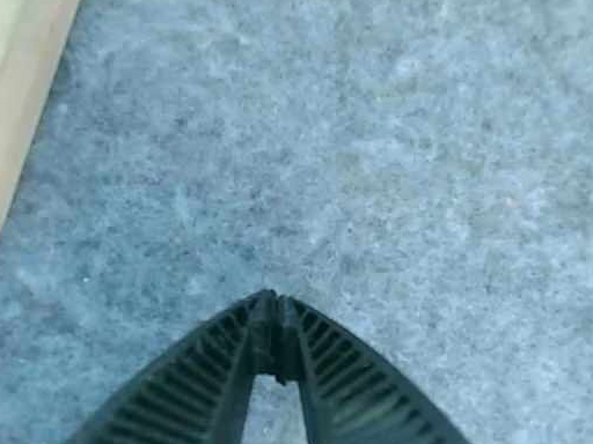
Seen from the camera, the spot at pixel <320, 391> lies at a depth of 9.1cm.
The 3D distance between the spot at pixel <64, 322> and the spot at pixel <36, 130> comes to 5.2cm.
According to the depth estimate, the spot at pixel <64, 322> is 13.6cm from the camera.
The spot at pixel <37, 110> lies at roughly 14.1cm from the camera.
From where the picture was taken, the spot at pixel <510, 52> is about 14.5cm away.
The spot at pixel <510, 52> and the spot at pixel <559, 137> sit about 2.8cm from each other.
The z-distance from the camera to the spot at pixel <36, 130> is 14.3cm.
